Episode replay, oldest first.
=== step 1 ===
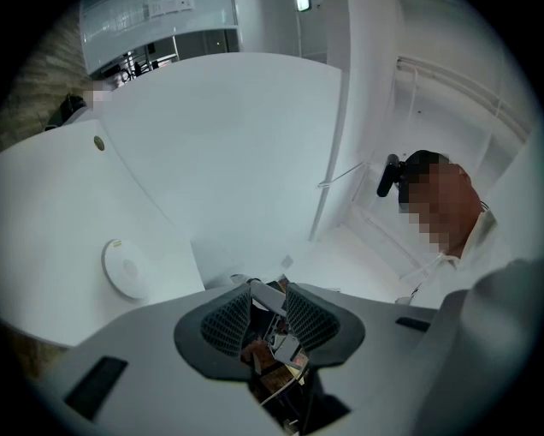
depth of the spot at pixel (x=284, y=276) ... 2.2 m.
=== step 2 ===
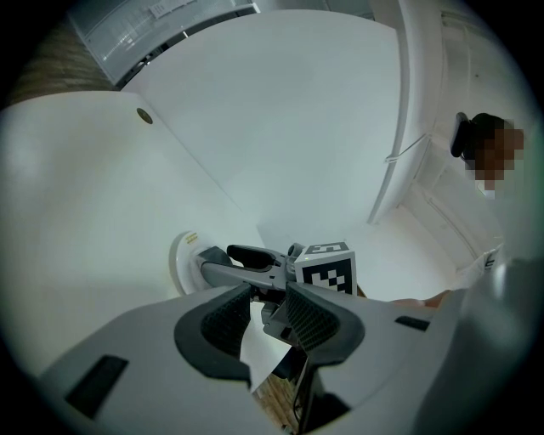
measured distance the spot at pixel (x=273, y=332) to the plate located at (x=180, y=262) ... 0.2 m.
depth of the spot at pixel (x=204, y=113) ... 0.3 m.
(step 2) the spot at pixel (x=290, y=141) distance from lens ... 0.5 m.
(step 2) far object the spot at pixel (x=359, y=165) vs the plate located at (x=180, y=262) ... The spot at pixel (x=359, y=165).
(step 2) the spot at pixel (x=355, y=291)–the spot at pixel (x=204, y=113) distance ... 0.6 m.
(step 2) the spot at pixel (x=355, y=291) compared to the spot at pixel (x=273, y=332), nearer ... The spot at pixel (x=355, y=291).
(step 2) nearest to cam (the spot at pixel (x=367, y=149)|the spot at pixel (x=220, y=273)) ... The spot at pixel (x=220, y=273).
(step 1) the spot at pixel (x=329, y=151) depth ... 1.1 m.
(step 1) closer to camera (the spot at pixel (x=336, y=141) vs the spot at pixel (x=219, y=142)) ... The spot at pixel (x=219, y=142).
